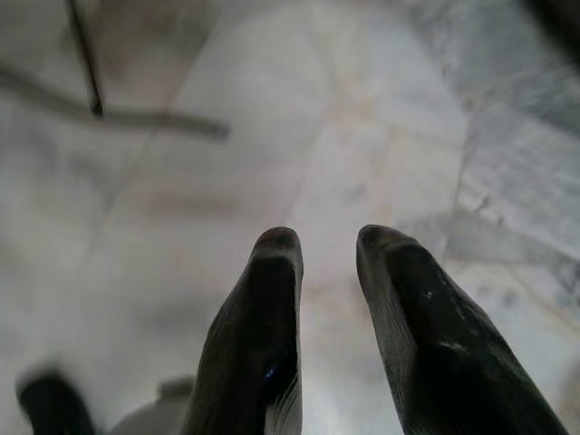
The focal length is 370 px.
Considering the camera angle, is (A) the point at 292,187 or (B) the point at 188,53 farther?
(B) the point at 188,53

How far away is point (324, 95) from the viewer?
84.9cm

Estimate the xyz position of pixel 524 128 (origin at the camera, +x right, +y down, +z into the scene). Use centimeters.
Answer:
(54.7, -20.2, 85.6)

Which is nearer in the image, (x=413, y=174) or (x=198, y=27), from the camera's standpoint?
(x=413, y=174)

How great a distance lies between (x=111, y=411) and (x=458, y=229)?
0.727 m

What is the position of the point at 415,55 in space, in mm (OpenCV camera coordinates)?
(305, -389, 897)

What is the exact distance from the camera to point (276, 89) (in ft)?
2.802

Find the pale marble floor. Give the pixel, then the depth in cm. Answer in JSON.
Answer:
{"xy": [273, 119], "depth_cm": 83.0}

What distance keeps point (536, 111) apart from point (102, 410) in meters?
1.104

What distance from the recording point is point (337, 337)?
66.8 centimetres

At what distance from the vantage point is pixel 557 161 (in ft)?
2.735

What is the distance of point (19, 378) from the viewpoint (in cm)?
62.1

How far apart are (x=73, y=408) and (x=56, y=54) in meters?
0.780

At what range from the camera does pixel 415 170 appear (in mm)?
796

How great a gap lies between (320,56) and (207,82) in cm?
27.6

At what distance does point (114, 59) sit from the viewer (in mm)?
873

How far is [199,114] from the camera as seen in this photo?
83.5cm

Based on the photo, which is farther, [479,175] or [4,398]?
[479,175]
